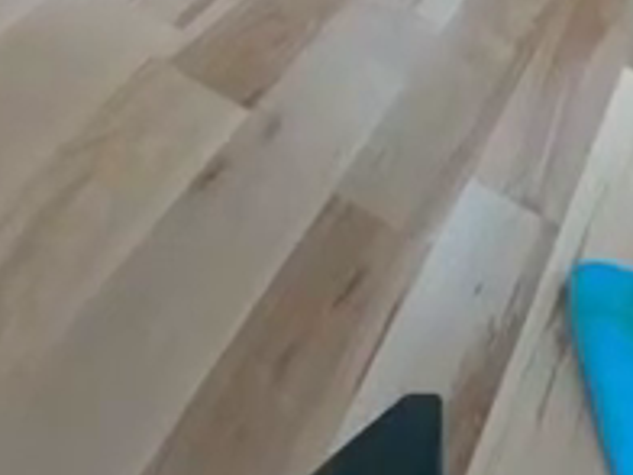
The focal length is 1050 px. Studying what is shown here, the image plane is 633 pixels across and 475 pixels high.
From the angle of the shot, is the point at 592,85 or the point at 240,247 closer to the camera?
the point at 240,247

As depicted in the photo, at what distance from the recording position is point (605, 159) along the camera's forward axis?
1.567 feet

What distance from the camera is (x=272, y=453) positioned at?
32.4 cm

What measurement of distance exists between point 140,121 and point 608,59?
0.261 m

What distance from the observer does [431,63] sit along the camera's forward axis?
1.587ft

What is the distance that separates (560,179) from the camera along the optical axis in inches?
18.02

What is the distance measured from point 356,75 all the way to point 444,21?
0.076 meters

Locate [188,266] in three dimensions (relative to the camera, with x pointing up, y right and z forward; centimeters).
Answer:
(-1.0, -4.2, 36.3)

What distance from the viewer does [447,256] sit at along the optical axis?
0.403 meters

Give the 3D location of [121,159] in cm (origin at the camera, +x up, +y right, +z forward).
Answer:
(2.7, -6.8, 38.6)

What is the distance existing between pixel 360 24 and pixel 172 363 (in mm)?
214

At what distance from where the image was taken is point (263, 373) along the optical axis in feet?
1.125

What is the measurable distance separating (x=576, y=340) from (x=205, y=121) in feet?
0.544

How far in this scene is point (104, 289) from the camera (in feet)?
1.141

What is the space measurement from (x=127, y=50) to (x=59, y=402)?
0.536ft

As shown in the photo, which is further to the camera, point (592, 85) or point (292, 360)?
point (592, 85)

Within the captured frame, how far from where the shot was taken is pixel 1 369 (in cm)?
31.8

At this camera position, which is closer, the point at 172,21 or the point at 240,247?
the point at 240,247

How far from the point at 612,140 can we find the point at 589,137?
1.3 cm

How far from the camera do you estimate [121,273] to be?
0.353 meters

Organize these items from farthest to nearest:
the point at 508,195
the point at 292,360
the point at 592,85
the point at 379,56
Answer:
the point at 592,85 > the point at 379,56 > the point at 508,195 > the point at 292,360

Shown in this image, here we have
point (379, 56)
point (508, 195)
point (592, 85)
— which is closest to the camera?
point (508, 195)

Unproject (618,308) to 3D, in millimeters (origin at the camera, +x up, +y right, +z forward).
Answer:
(-27, 117, 394)
